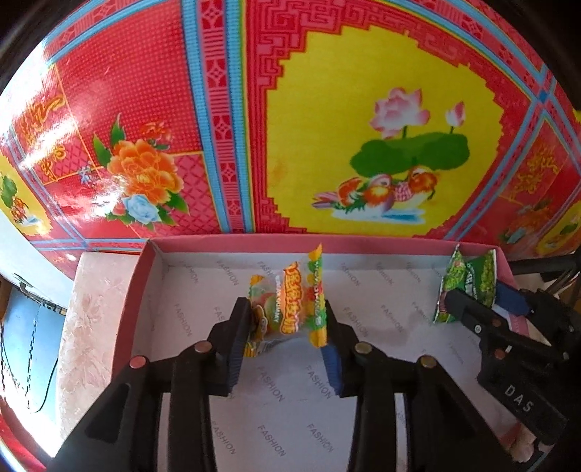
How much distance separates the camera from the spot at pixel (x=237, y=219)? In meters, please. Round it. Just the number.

0.12

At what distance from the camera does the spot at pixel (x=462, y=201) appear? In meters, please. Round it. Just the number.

0.09

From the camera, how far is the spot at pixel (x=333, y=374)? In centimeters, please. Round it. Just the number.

7

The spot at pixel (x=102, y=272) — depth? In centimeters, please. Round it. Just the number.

13

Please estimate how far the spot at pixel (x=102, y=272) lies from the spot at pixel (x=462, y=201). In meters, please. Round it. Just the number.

0.25

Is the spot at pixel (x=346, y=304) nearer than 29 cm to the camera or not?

Yes.

